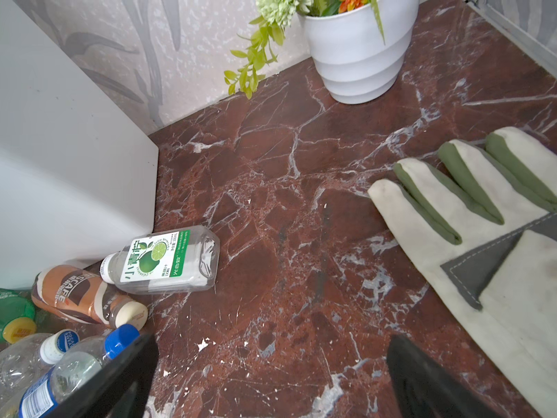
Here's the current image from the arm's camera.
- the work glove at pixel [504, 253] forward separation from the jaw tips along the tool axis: 8.5 cm
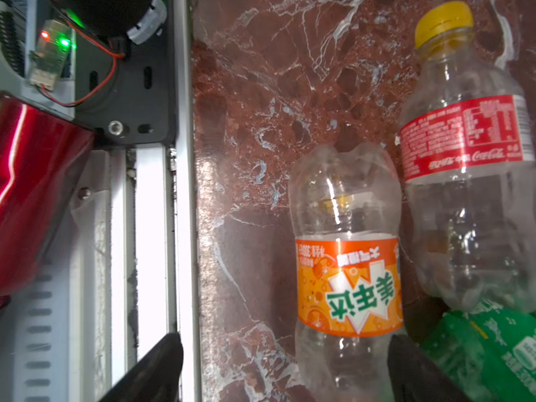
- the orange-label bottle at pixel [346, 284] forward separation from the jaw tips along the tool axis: 2.9 cm
